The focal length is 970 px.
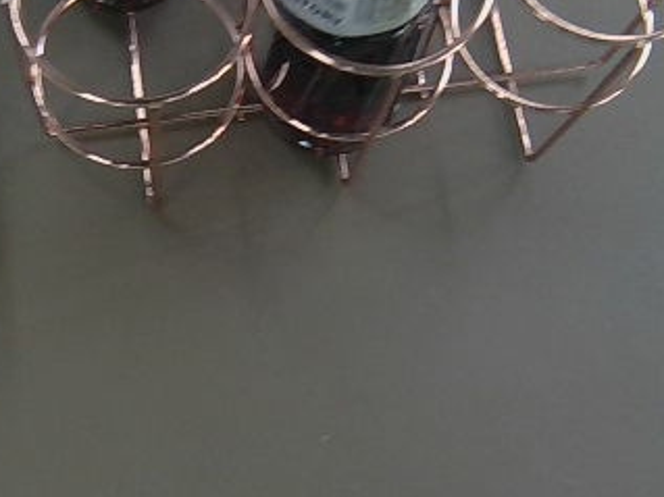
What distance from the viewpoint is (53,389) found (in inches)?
15.91

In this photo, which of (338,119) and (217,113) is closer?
(338,119)

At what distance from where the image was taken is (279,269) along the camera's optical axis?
435 millimetres

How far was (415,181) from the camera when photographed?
18.01 inches

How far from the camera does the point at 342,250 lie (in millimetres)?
442

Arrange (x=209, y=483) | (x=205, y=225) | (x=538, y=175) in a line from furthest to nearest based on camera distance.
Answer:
(x=538, y=175)
(x=205, y=225)
(x=209, y=483)

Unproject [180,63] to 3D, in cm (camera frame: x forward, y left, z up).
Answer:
(45.5, 7.2, 8.8)

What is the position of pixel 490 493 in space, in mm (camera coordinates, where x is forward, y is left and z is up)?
(422, -67, -106)

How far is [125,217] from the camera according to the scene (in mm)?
431

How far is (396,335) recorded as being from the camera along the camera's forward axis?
0.435 m

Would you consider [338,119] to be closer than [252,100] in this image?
Yes

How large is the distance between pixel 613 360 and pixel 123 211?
23.0 cm

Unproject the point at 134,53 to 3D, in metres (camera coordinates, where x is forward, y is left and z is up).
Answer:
(0.452, 0.093, 0.092)

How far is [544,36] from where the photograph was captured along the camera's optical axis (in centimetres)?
49.0

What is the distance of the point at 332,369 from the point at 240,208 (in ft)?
0.275

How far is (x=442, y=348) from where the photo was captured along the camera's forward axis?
1.433 feet

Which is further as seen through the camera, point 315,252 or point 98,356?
point 315,252

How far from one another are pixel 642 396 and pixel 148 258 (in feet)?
0.748

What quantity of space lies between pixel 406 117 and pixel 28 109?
0.175m

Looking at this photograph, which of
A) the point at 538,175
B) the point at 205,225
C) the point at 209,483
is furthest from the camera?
the point at 538,175

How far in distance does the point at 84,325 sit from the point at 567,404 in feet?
0.707

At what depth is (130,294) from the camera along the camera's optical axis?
1.382 feet

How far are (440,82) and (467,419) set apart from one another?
0.505 ft
